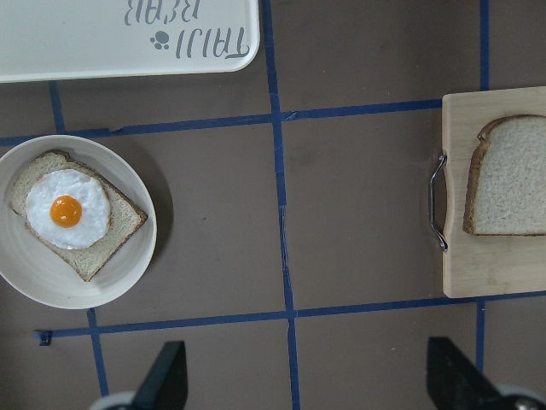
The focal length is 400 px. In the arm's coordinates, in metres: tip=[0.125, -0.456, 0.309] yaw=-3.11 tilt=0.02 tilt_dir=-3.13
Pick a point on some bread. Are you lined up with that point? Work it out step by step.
Bread: at (128, 217)
Spot straight below the gripper: (281, 224)
Error right in the picture ≈ -0.174 m
Error up in the picture ≈ 0.016 m
Picture right, in the arm's axes = (cos(yaw), sin(yaw)) = (cos(-3.11), sin(-3.11)) = (-1.000, -0.032)
Picture up, in the arm's axes = (-sin(yaw), cos(yaw)) = (0.032, -1.000)
Move = error right × picture right + error up × picture up = -0.174 × (-1.000, -0.032) + 0.016 × (0.032, -1.000) = (0.175, -0.010) m
Goal = tip + move = (0.125, -0.456) + (0.175, -0.010) = (0.300, -0.466) m
Distance to move = √(0.175² + (-0.010)²) = 0.175 m
Lined up (within 0.02 m)? 0.175 ≥ 0.02, so no
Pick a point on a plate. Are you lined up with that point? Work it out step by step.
Plate: at (32, 269)
Spot straight below the gripper: (281, 224)
Error right in the picture ≈ -0.296 m
Error up in the picture ≈ -0.045 m
Picture right, in the arm's axes = (cos(yaw), sin(yaw)) = (cos(-3.11), sin(-3.11)) = (-1.000, -0.032)
Picture up, in the arm's axes = (-sin(yaw), cos(yaw)) = (0.032, -1.000)
Move = error right × picture right + error up × picture up = -0.296 × (-1.000, -0.032) + (-0.045) × (0.032, -1.000) = (0.295, 0.054) m
Goal = tip + move = (0.125, -0.456) + (0.295, 0.054) = (0.420, -0.402) m
Distance to move = √(0.295² + 0.054²) = 0.300 m
Lined up (within 0.02 m)? 0.300 ≥ 0.02, so no
